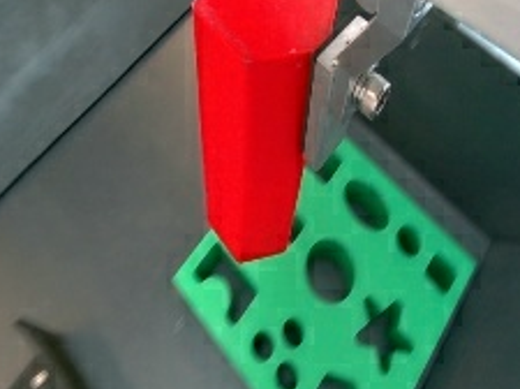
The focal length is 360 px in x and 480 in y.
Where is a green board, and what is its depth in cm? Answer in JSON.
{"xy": [336, 334], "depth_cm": 36.0}
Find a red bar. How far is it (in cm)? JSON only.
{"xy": [262, 19], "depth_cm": 11.9}
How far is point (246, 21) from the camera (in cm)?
11.9
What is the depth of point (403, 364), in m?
0.349
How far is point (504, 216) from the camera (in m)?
0.415
